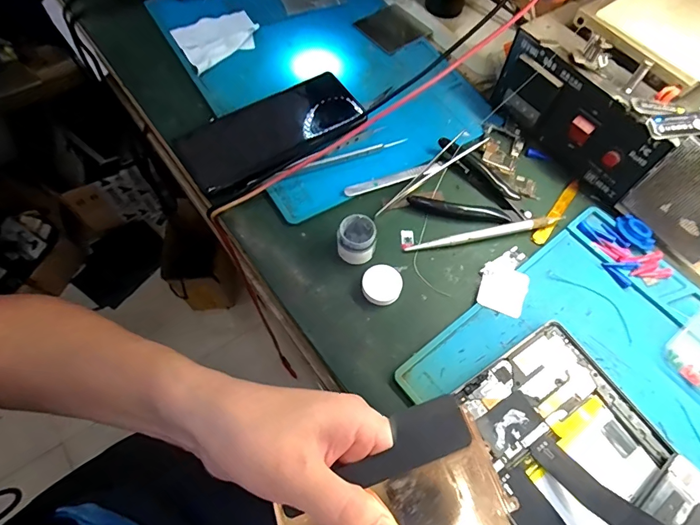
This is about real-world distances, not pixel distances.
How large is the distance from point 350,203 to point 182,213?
0.820 metres

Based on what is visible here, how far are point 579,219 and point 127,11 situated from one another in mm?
540

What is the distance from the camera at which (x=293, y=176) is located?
37.3 centimetres

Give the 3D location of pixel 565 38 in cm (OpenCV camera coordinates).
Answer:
(18.3, -18.9, 34.5)

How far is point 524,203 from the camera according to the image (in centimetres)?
36.9

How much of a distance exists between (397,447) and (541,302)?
17.9 cm

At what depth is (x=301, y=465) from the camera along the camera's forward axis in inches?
7.69

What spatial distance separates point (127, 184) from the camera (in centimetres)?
109.1

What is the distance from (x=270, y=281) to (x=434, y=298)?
13.5 centimetres

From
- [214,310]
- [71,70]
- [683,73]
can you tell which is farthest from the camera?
[214,310]

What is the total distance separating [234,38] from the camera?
455 millimetres

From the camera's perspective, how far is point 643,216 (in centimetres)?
35.6

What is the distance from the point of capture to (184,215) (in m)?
1.068

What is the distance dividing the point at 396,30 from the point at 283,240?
316 millimetres

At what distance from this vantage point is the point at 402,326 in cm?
31.7

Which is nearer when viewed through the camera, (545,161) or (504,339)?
(504,339)

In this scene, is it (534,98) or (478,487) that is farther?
(534,98)

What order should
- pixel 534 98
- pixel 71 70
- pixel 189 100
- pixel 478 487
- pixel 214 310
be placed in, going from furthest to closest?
pixel 214 310 > pixel 71 70 > pixel 189 100 > pixel 534 98 > pixel 478 487

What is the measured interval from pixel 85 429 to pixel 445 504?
1073 mm

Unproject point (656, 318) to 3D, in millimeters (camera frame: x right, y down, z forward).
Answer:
(246, 45, 315)

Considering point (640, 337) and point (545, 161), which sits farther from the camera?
point (545, 161)

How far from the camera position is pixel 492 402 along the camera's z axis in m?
0.279

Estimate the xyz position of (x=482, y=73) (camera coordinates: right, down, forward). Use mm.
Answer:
(147, -207, 454)
